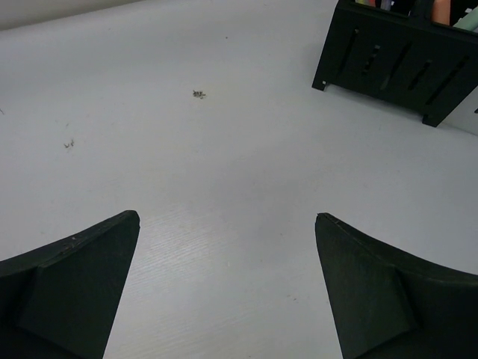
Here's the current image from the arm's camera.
Where's the black organizer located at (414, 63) relative to the claw, left or right?
Right
If the gripper moves 10cm in the direction it points, is it still short of the black organizer, or not?
Yes
